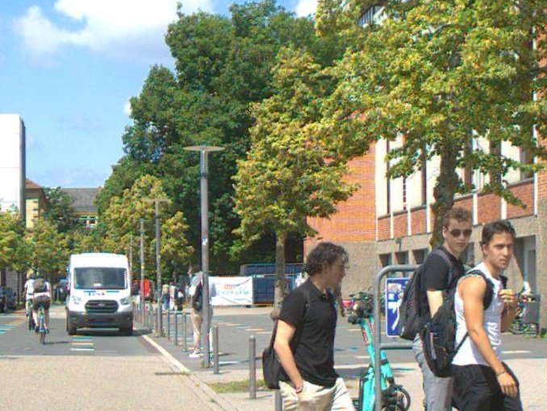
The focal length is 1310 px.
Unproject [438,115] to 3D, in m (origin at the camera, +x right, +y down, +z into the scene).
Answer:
(1.17, -0.60, 9.55)

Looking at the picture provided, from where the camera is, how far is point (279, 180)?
62.0 feet

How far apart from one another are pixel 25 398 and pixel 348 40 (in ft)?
24.8

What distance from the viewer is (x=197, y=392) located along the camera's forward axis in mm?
18536

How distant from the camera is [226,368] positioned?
76.3 feet

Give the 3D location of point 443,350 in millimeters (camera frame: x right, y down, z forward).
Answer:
(1064, 870, 8349)

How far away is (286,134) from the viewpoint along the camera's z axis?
18.5 meters

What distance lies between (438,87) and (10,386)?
11379 millimetres

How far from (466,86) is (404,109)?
0.49m

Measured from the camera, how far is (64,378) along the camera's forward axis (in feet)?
68.1

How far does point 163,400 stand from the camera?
17.2 meters

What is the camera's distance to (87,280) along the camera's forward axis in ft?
135

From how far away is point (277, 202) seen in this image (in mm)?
19329

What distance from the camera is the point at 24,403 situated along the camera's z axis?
1641cm

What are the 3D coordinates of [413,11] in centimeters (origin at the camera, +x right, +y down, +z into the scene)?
(103, -137, 1005)
